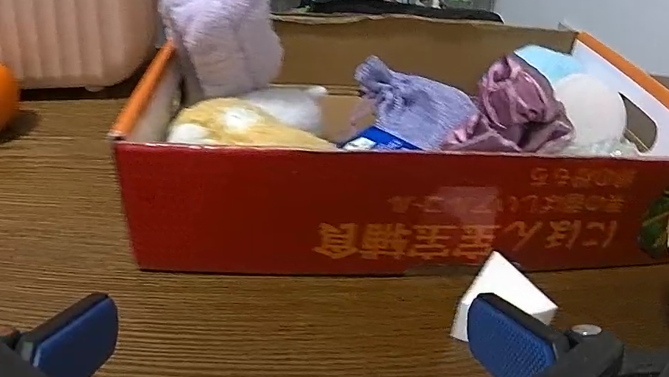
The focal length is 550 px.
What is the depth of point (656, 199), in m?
0.235
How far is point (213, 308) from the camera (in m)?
0.238
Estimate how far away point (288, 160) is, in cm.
22.0
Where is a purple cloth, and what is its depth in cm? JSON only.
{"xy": [519, 113], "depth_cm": 25.6}
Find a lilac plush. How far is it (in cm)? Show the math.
Position in the image: (221, 23)
Endpoints: (185, 56), (269, 8)
Span in pixels = √((269 − 185)² + (56 − 8)²) = 97 px
True span ≈ 5.2 cm
Depth = focal length × true span / span in pixels = 550 × 5.2 / 97 = 29.5 cm
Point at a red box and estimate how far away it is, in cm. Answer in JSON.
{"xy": [201, 206], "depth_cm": 23.4}
